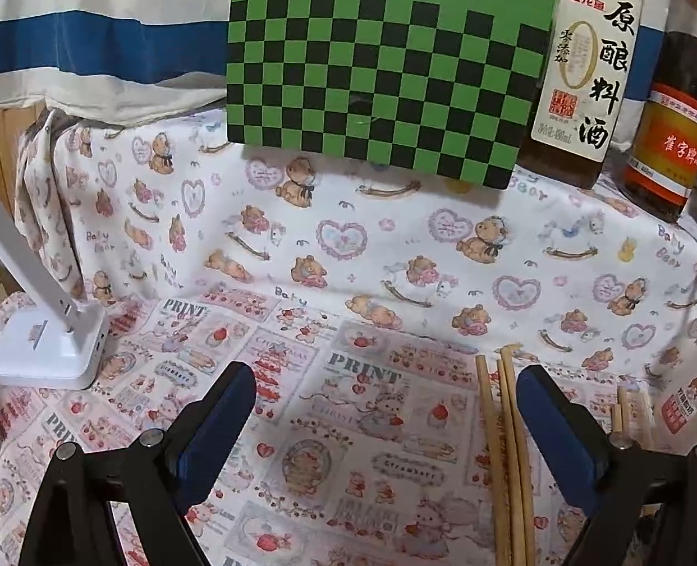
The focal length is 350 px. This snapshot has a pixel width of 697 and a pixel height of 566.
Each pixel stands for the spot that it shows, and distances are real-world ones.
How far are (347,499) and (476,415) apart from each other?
110 mm

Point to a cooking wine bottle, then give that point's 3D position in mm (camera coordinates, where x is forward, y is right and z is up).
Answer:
(587, 53), at (144, 149, 148)

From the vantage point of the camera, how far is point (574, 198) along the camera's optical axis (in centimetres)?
18.4

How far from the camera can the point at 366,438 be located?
0.676 ft

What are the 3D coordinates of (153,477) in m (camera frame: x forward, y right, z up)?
(0.060, -0.046, -0.044)

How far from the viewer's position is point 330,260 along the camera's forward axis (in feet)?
0.85

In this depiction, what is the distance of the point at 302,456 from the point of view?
0.19 m

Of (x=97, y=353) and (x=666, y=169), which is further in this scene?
(x=97, y=353)

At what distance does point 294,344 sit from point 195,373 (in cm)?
8.1

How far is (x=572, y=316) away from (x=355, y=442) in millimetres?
190

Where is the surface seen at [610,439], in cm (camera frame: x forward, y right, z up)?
(6.2, 6.4, -4.1)

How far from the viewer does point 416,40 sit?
0.450 feet

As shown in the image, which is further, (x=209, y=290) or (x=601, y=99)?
(x=209, y=290)

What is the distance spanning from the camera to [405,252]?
0.790 ft

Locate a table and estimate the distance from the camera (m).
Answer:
[348,428], 0.211 m

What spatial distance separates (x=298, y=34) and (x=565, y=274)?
235 mm

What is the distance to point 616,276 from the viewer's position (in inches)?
7.80

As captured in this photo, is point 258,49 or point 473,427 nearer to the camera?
point 258,49

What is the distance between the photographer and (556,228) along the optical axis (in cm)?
19.6

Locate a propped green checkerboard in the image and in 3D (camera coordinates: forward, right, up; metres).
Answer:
[385,63], at (0.149, 0.016, 0.111)
